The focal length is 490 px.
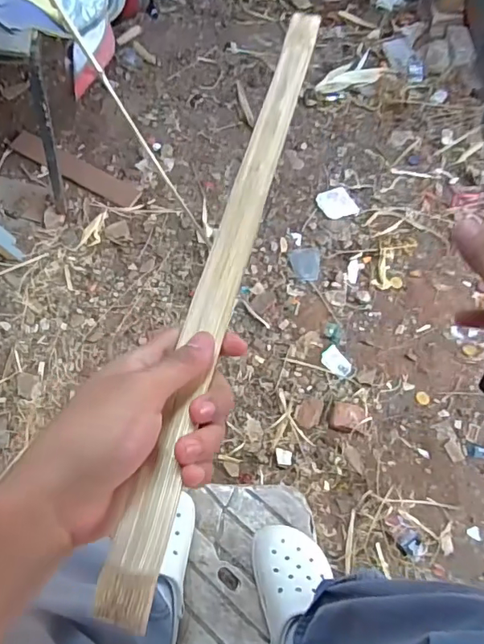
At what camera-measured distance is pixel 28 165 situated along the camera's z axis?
5.228ft

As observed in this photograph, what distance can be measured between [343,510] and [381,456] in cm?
17.5

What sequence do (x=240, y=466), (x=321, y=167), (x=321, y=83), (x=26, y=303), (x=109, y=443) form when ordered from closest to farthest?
(x=109, y=443)
(x=240, y=466)
(x=26, y=303)
(x=321, y=167)
(x=321, y=83)

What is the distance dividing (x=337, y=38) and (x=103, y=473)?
85.68 inches

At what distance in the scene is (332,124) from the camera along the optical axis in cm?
186.1

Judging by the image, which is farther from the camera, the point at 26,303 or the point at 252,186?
the point at 26,303

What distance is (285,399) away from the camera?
4.271 feet

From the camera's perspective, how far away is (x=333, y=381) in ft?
4.421

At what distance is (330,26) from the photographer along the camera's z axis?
2.076m

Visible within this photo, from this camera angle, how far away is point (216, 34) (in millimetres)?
2028

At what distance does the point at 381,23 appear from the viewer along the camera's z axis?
2.116 m

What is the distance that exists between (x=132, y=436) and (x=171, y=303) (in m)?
1.216

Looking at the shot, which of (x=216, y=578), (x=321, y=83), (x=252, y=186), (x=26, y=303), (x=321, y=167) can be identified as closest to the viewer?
(x=252, y=186)

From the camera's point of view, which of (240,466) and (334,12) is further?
(334,12)

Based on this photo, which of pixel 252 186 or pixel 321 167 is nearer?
pixel 252 186

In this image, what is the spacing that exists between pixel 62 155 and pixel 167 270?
1.863 ft

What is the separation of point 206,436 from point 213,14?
220.4cm

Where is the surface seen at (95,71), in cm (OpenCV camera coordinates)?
(-40.3, -65.0, 136.5)

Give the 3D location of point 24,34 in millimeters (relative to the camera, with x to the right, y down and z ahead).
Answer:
(-494, -629, 1133)

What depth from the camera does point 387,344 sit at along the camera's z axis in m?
1.435

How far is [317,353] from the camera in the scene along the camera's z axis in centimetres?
137.0

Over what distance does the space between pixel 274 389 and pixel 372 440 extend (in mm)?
280

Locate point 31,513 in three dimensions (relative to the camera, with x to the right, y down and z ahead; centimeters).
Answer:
(-8.8, 8.1, 18.5)
